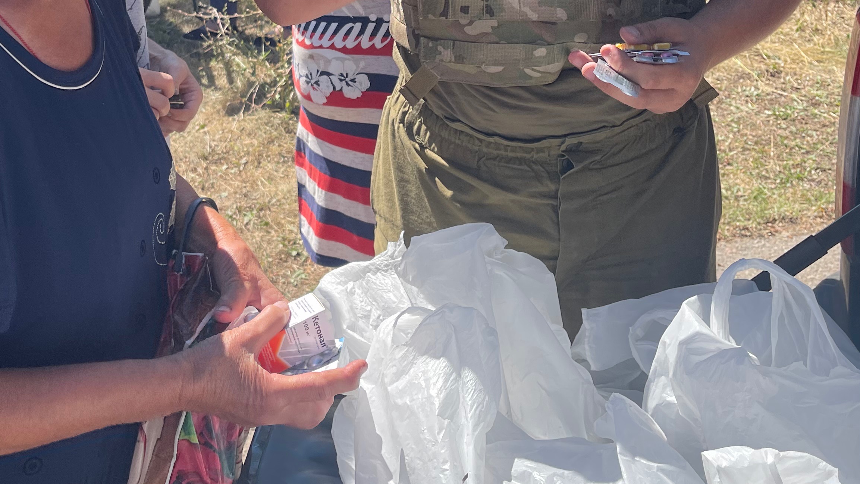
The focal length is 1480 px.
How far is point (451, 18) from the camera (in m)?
1.705
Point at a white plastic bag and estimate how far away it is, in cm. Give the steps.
Position in the image: (472, 287)
Opposite edges: (337, 329), (568, 341)
Apparent size = √((568 - 337)² + (341 - 329)²) = 231 px
True size ≈ 24.7 cm
Distance from the camera = focal length · true size / apparent size = 1480 · 24.7 / 231 = 158.3 cm
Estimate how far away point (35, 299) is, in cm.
137.4
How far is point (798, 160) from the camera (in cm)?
381.3
